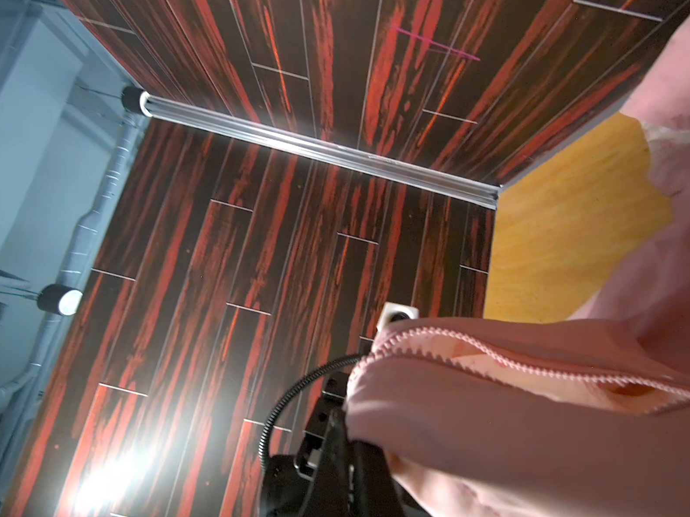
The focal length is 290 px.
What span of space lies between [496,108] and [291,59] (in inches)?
14.82

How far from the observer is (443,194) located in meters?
0.809

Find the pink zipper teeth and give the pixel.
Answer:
(488,355)

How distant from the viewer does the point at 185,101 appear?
751mm

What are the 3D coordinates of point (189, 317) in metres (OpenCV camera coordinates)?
(-0.374, 0.134, 0.712)

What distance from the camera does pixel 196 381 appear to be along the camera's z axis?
2.263 ft

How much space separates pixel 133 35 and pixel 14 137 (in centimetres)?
195.1

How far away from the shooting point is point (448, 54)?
0.441 meters

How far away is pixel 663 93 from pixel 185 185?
0.899m

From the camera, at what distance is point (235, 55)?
550 mm

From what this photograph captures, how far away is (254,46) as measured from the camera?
1.696 feet

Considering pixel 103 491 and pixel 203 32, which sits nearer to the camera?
pixel 203 32

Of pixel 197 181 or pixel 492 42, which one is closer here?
pixel 492 42

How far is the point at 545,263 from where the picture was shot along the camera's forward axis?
1.699ft

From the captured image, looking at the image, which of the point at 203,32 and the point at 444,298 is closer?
the point at 203,32

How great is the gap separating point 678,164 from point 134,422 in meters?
0.997

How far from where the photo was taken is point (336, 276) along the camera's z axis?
2.462 ft

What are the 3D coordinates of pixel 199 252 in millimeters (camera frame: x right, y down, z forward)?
(-364, -13, 740)
